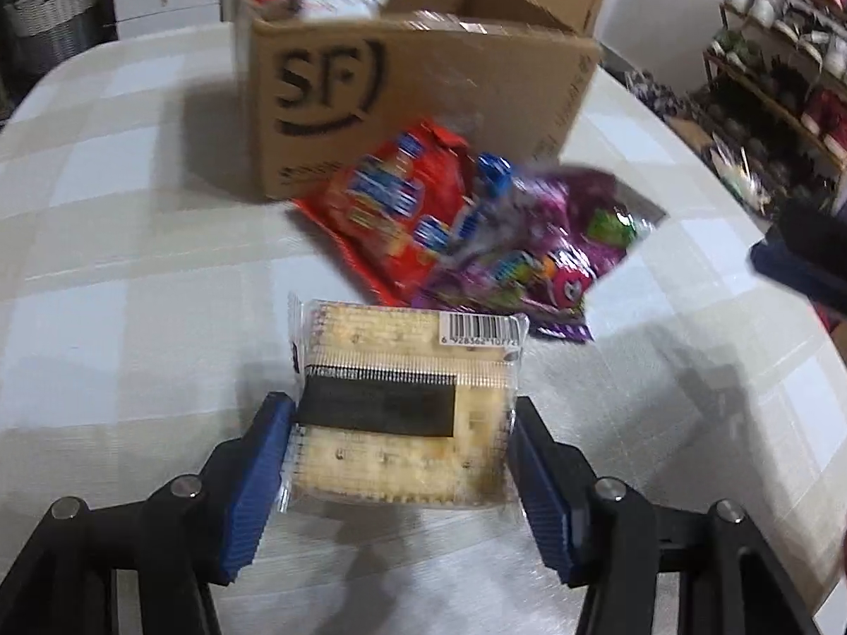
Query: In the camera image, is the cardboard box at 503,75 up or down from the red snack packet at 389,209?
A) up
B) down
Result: A) up
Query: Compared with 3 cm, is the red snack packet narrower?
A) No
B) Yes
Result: A) No
